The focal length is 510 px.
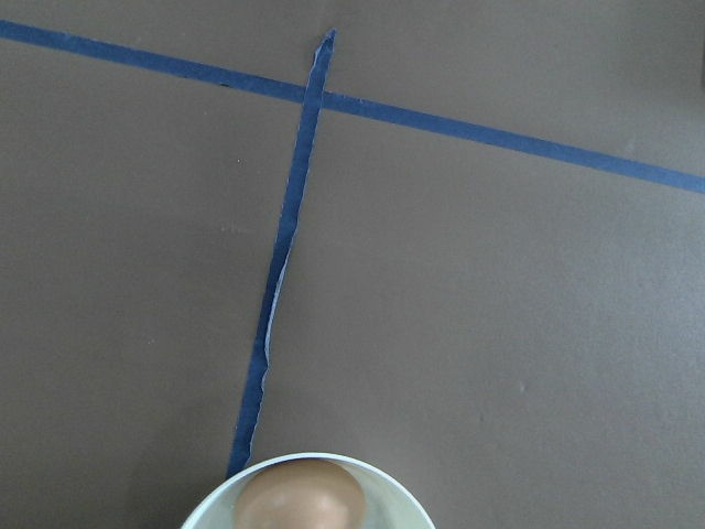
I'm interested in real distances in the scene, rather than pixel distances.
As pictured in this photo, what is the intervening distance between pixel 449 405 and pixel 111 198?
8.10 inches

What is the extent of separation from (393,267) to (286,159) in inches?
3.22

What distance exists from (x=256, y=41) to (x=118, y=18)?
0.074 meters

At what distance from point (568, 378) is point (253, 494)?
0.575ft

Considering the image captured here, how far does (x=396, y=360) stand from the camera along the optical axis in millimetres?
270

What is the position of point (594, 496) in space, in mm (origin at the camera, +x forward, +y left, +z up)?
(275, -130, -123)

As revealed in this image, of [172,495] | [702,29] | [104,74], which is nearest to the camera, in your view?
[172,495]

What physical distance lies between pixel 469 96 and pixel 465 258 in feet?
0.307

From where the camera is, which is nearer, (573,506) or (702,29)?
(573,506)

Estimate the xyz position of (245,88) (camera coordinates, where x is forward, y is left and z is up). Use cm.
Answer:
(27.8, 5.8, 9.7)

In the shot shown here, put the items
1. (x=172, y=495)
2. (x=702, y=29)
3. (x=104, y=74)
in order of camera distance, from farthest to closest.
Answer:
(x=702, y=29) → (x=104, y=74) → (x=172, y=495)

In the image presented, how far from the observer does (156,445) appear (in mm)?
251

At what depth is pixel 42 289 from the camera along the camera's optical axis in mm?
254

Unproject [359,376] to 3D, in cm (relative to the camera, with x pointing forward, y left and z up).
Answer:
(26.7, -0.3, -5.7)

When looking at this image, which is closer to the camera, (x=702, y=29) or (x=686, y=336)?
(x=686, y=336)

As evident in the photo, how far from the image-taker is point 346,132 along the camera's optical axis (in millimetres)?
282

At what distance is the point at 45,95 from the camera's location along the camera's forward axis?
0.265 m

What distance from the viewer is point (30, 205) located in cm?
25.8

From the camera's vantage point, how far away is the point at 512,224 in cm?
28.7

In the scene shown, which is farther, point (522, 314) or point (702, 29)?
point (702, 29)

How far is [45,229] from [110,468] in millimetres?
123

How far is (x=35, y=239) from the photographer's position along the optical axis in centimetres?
25.6

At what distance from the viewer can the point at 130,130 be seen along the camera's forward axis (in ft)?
0.880
